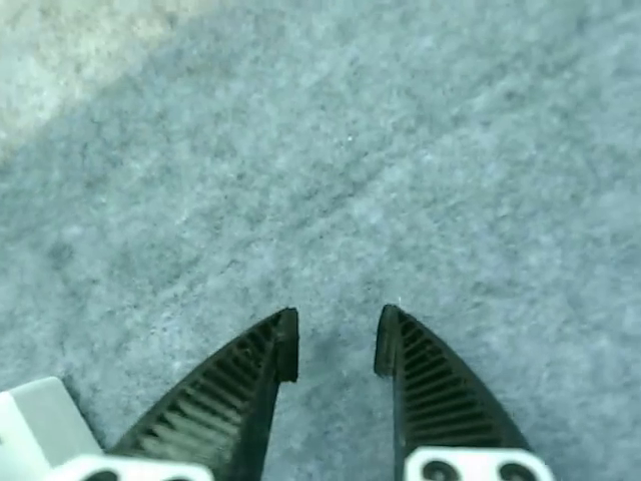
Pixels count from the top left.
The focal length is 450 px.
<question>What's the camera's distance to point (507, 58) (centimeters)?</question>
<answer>12.6 cm</answer>
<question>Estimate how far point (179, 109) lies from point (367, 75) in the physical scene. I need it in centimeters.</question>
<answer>6.0 cm</answer>
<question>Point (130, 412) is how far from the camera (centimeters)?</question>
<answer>14.4 cm</answer>
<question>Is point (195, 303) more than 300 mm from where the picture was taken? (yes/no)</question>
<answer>No</answer>
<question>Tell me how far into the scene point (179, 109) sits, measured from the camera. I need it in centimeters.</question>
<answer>14.4 cm</answer>
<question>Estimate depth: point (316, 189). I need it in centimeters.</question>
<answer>13.5 cm</answer>
